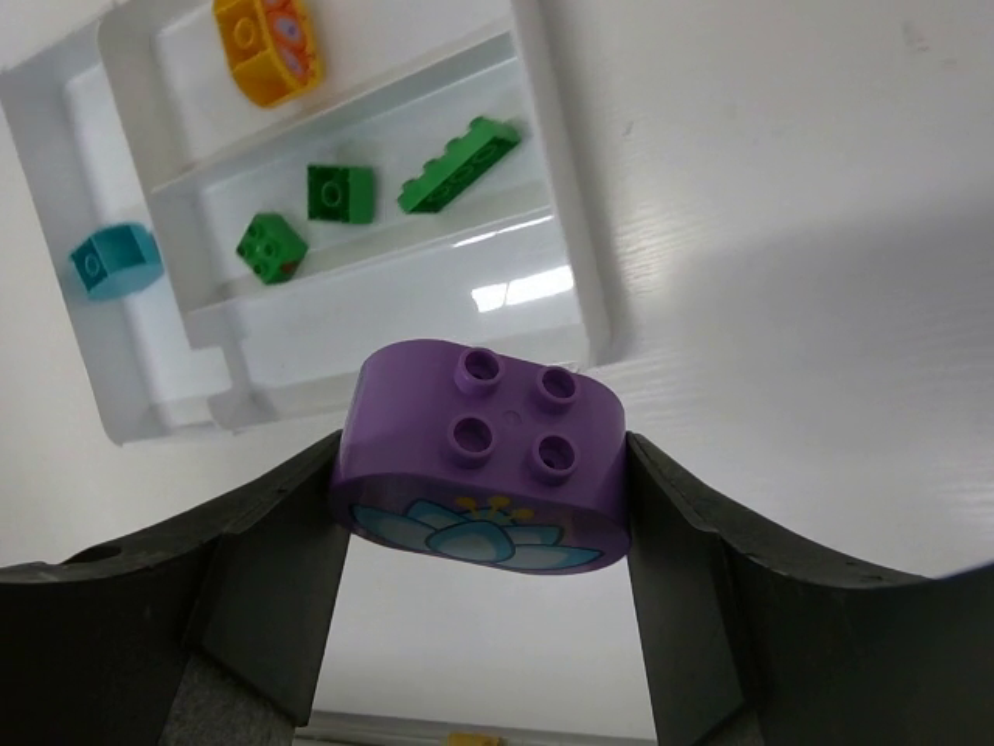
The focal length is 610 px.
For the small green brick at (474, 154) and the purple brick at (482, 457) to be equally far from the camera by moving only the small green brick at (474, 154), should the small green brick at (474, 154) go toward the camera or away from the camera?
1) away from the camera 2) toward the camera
2
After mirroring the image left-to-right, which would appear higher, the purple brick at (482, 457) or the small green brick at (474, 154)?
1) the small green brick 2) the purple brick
1
